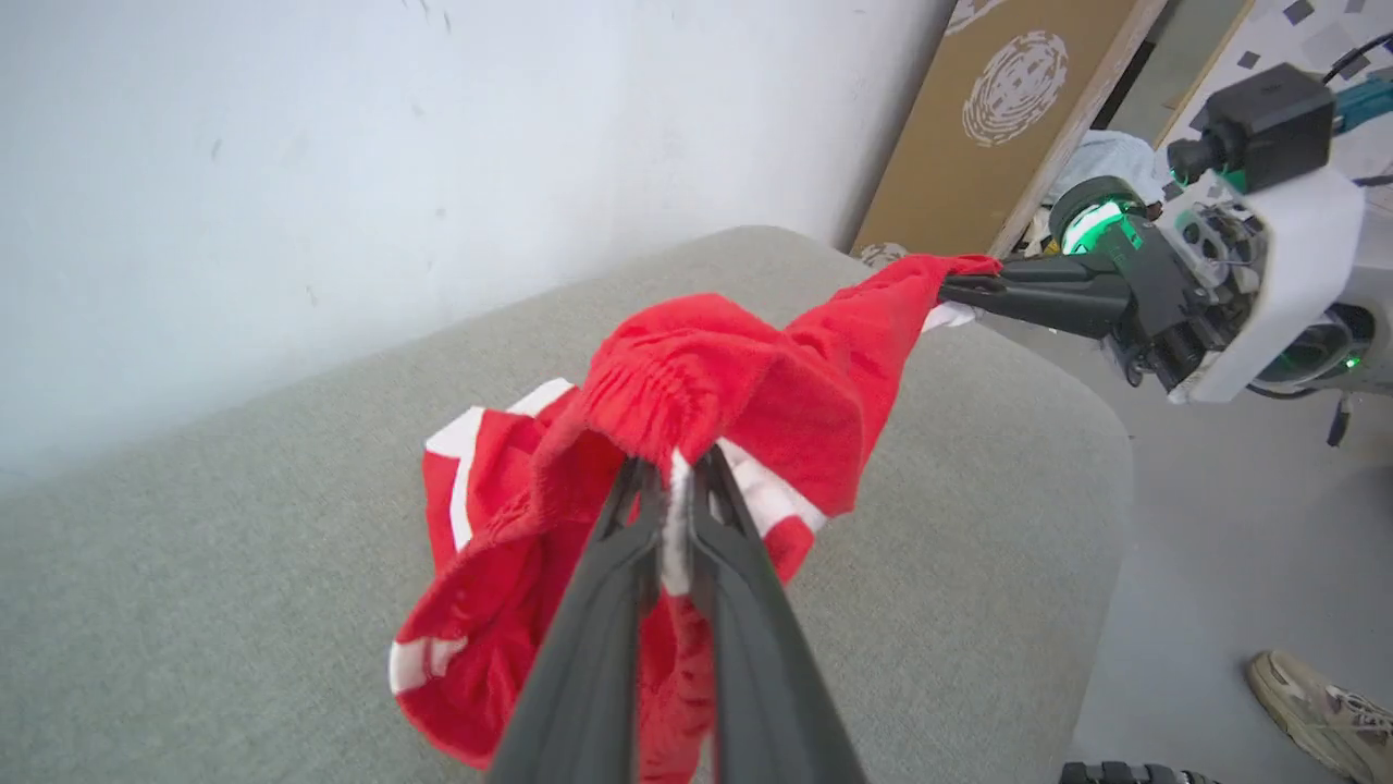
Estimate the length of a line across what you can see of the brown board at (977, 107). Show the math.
Real size ~ 27.3 cm
Endpoints: (927, 76), (1064, 162)
Apparent size = sqrt((1064 - 927)**2 + (162 - 76)**2) = 162 px
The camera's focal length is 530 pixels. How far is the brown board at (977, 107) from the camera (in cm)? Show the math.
Distance = focal length * real size / apparent size = 530 * 27.3 / 162 = 89.3 cm
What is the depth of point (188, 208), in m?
0.35
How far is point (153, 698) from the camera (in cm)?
20.8
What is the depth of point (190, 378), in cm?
41.4
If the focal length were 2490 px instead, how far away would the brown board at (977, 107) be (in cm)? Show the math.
Distance = focal length * real size / apparent size = 2490 * 27.3 / 162 = 419.6 cm
